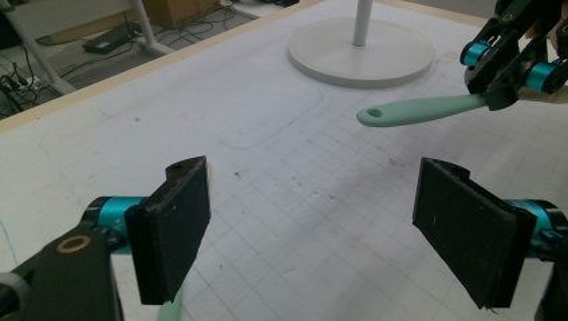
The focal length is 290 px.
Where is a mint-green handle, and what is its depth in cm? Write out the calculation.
Pixel: (425, 110)
Opposite edges: (419, 100), (422, 121)
Apparent size = sqrt((422 - 419)^2 + (121 - 100)^2) = 21 px
Actual size ≈ 1.2 cm
Depth = focal length * actual size / apparent size = 290 * 1.2 / 21 = 16.6 cm
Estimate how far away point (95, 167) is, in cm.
28.2
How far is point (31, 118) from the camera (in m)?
0.345
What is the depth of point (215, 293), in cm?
19.5
